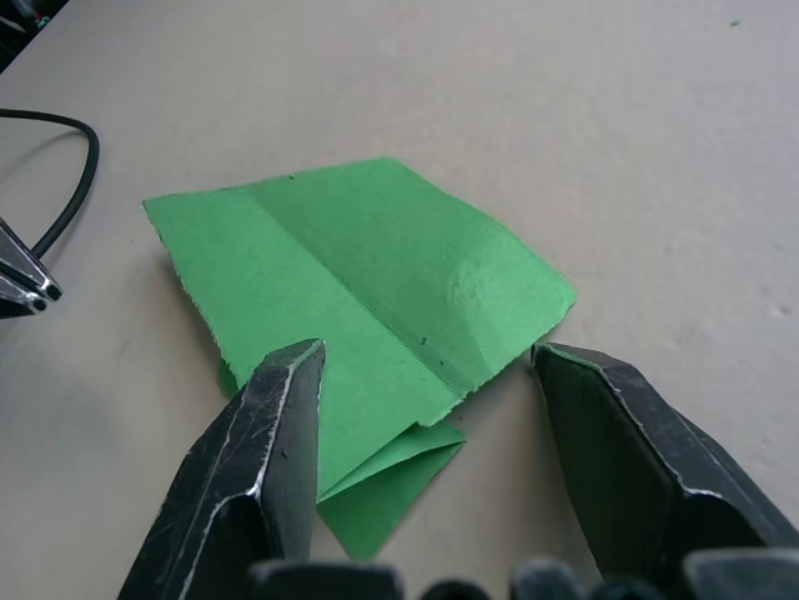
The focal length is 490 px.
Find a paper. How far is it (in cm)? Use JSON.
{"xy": [356, 256], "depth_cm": 13.2}
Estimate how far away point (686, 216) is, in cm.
11.2
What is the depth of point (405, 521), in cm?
9.9
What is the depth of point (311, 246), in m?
0.14
